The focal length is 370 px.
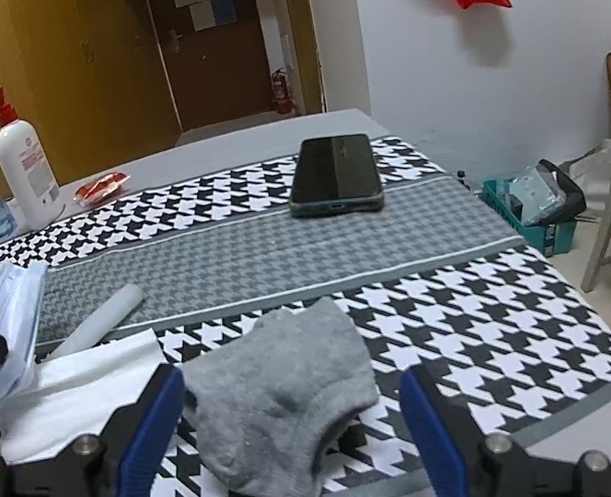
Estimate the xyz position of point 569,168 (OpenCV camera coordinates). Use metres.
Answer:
(1.194, -0.380, 1.339)

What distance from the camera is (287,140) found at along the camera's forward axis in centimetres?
47.2

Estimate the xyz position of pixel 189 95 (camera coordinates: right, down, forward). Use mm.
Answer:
(-1195, -1624, 3531)

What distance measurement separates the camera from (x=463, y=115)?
1342 millimetres

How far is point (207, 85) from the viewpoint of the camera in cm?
351.1

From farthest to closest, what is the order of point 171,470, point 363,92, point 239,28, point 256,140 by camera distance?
1. point 239,28
2. point 363,92
3. point 256,140
4. point 171,470

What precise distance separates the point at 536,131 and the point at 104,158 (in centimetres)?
218.3

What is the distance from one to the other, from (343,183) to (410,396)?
236 mm

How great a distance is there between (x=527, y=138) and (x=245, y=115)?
3004mm

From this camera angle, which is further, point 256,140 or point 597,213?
point 597,213

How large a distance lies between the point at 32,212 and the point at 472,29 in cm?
148.4

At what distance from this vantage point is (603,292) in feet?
3.42

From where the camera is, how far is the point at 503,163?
1486 mm

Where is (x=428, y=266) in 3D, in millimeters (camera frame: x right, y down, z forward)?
(79, 11, 228)

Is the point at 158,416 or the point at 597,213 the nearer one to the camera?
the point at 158,416

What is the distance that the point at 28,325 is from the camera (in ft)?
0.56

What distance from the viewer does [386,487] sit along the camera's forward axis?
12.1cm

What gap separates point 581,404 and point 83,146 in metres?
1.94

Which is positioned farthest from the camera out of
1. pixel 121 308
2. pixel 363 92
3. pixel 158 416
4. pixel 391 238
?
pixel 363 92

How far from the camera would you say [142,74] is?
2616 millimetres

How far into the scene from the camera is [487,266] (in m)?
0.22

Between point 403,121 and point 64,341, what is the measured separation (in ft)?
4.46

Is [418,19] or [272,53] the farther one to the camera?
[272,53]
